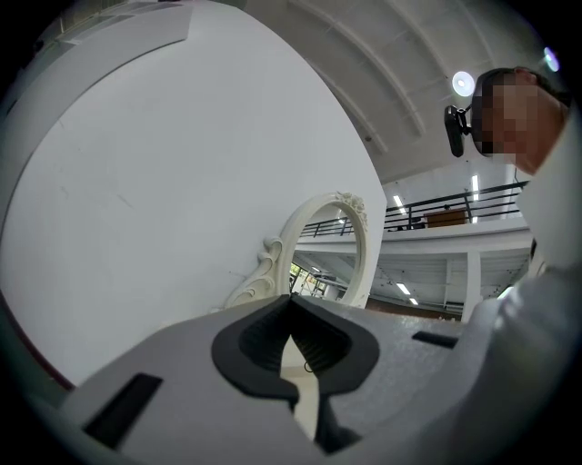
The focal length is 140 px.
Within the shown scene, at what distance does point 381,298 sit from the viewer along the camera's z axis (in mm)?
5083

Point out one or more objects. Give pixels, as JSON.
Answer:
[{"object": "mirror", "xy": [334, 247]}]

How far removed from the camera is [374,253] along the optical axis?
0.856m

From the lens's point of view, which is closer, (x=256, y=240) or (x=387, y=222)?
(x=256, y=240)

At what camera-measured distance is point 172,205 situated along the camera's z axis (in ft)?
1.074

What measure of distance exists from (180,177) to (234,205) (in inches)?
7.73

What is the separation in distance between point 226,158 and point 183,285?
1.434 feet

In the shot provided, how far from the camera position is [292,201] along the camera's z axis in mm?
550

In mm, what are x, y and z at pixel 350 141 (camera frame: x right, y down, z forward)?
(455, -683, 874)

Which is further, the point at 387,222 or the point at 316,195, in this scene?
the point at 387,222

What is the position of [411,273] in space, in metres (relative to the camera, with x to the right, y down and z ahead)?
(3.497, 1.232, 3.092)

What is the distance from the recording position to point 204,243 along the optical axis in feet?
1.223

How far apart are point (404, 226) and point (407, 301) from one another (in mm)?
4282

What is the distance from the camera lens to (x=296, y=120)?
60.3 cm

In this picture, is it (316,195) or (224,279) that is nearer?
(224,279)

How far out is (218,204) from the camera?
402mm

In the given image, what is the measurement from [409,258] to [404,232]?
0.623m

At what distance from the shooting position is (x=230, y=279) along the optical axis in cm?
40.3
